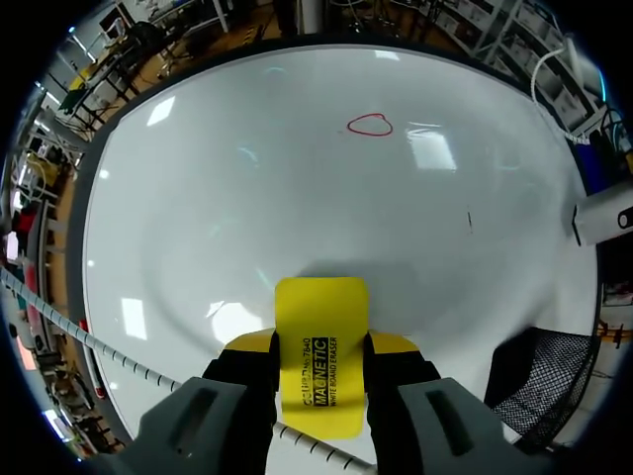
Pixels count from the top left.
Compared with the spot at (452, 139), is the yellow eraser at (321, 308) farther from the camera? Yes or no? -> No.
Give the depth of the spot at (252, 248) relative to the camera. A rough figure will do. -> About 14 centimeters.
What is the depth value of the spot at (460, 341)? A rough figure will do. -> About 12 centimeters.
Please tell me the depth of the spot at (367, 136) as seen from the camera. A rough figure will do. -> About 15 centimeters.
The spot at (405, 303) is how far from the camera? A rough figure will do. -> About 13 centimeters.
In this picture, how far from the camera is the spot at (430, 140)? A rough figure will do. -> About 15 centimeters.
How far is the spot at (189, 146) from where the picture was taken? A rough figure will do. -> About 15 centimeters.
